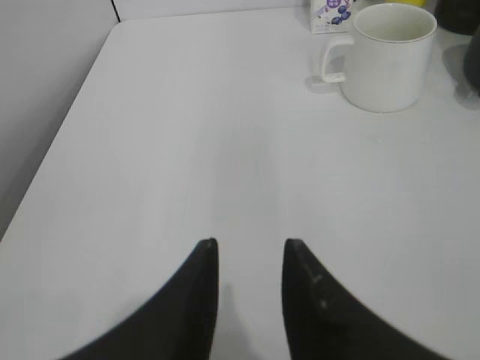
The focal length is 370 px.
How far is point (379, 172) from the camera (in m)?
0.359
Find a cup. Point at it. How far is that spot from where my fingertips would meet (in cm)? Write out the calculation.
Where the fingertips would meet: pixel (247, 264), depth ≈ 12.0 cm
Cup: pixel (386, 56), depth ≈ 35.9 cm
Forward = object depth - fingertip depth = 35.9 - 12.0 = 23.9 cm
Right of the fingertips ≈ 13.9 cm
Down from the fingertips ≈ -13.9 cm
Distance = √(forward² + right² + down²) = √(23.9² + 13.9² + (-13.9)²) = 30.9 cm
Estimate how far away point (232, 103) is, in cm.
45.4
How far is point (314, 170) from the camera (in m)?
0.368
